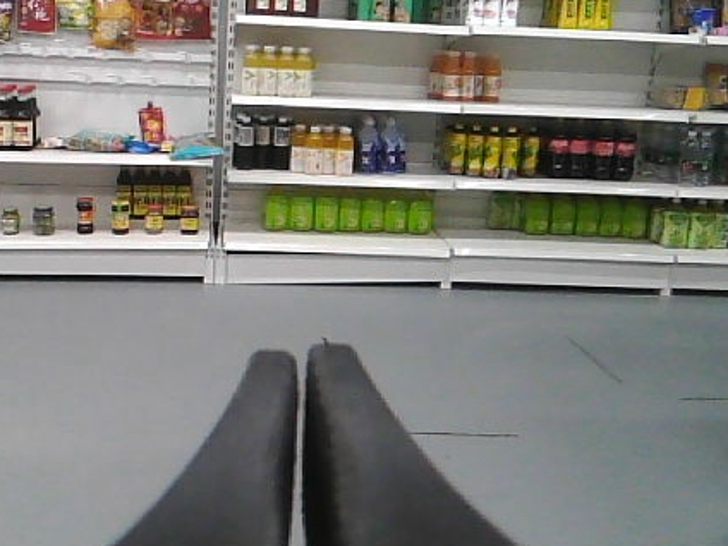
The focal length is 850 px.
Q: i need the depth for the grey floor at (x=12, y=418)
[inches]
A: Around 82.4 inches
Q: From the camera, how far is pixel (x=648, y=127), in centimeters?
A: Around 361.6 centimeters
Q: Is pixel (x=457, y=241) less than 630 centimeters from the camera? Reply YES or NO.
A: YES
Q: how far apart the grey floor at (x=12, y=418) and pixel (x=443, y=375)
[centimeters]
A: Around 119.0 centimeters
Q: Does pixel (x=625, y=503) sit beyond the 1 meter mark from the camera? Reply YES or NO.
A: YES
